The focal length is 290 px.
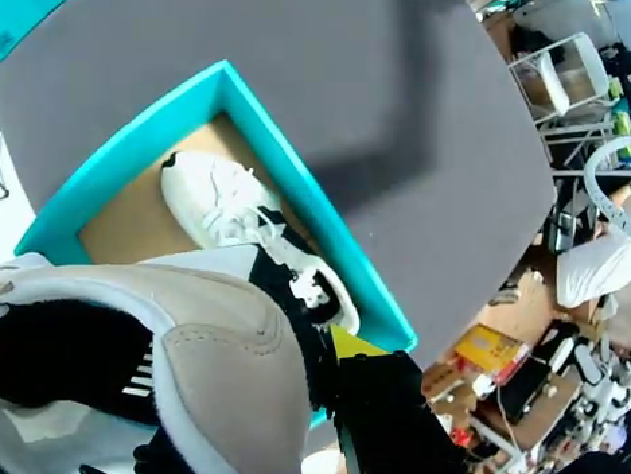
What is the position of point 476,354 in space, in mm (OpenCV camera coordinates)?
(987, 732, 1434)

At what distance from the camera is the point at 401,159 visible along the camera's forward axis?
1.414 ft

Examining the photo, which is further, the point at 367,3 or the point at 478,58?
the point at 478,58

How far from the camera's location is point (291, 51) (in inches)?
14.09

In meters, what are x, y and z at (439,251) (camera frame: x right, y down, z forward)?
(0.222, 0.028, 0.477)

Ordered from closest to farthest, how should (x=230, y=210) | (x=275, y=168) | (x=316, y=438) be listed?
(x=230, y=210), (x=275, y=168), (x=316, y=438)

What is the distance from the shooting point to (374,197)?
0.42 metres

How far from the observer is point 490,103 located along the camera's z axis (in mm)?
484

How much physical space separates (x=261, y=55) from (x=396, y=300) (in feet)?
1.45

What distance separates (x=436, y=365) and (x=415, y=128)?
5.359ft

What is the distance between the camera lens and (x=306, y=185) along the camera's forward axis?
256 mm

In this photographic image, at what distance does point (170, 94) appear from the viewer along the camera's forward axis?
0.664 feet

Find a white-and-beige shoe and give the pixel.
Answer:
[163,353]

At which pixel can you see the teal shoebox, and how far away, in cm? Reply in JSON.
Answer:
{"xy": [123, 158], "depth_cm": 23.4}

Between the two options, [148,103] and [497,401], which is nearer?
[148,103]

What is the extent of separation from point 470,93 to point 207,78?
1.661 feet

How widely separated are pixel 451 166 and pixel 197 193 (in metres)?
0.42

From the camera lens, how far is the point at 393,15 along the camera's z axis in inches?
15.60

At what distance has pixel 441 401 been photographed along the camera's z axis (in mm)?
1346
